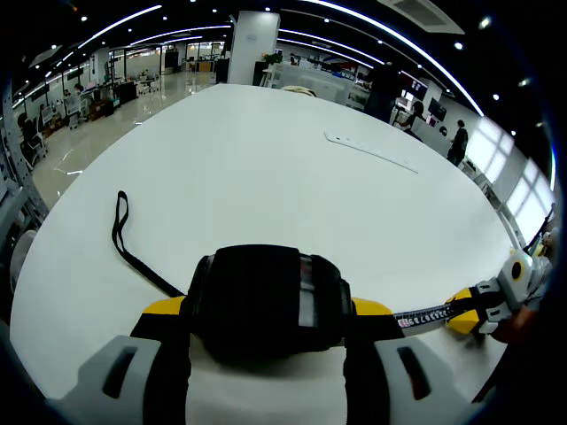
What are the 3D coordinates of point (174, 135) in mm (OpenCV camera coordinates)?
(-189, -147, 287)

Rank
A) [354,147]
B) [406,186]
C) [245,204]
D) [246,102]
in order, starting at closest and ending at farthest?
[245,204] → [406,186] → [354,147] → [246,102]

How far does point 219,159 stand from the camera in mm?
251

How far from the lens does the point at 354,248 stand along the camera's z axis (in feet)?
0.609

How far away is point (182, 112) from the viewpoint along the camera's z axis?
0.384 m

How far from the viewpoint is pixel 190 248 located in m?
0.152

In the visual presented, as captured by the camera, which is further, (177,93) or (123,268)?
(177,93)

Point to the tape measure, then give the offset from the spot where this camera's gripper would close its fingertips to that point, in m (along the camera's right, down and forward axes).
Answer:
(265,301), offset (-0.008, -0.026, -0.051)

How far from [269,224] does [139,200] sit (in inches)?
6.10

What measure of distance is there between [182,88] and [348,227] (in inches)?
201.58

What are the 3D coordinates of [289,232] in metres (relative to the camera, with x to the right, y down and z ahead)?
(0.013, 0.017, 0.185)

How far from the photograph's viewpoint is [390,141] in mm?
543

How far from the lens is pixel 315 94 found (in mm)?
924

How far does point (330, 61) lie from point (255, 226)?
20.745 feet

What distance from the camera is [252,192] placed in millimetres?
215

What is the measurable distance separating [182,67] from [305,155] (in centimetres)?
649.0

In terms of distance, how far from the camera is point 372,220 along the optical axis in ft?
0.731

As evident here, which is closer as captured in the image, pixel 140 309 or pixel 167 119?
pixel 140 309
